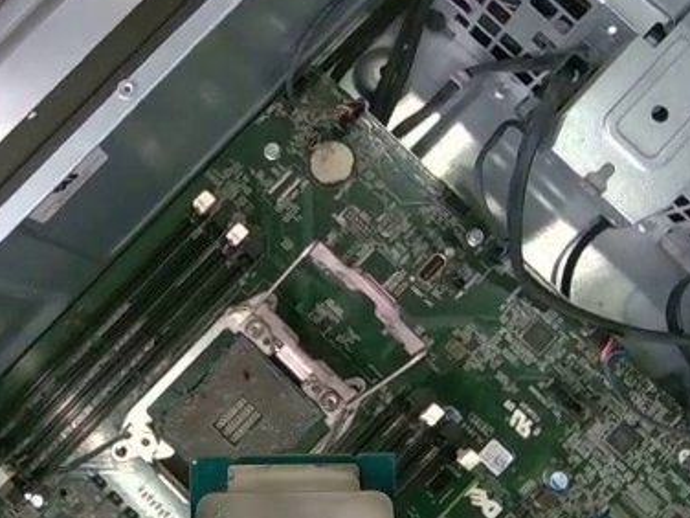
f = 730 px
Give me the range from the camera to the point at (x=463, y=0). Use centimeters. That's 33.9 centimeters.
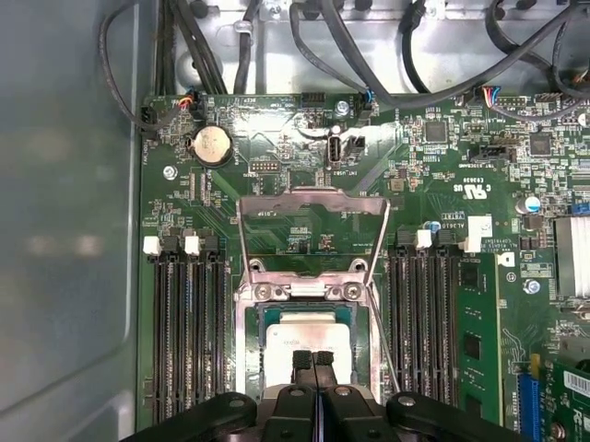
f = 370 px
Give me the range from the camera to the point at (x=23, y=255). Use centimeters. That's 11.6 centimeters.
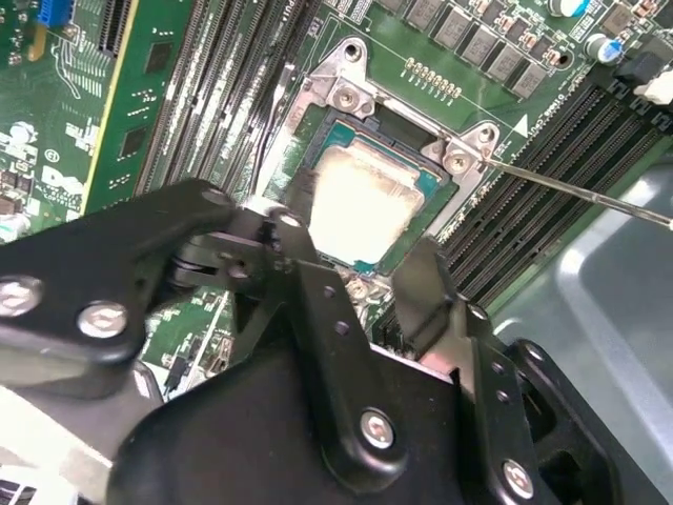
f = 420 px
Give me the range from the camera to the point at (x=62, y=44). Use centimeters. That's 13.6 centimeters.
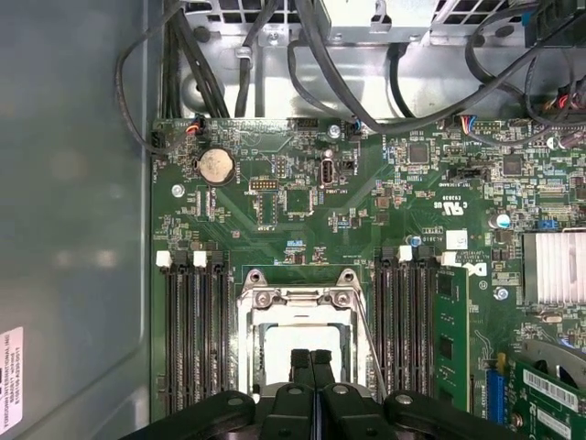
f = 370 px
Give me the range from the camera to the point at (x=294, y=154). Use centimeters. That's 22.0 centimeters.
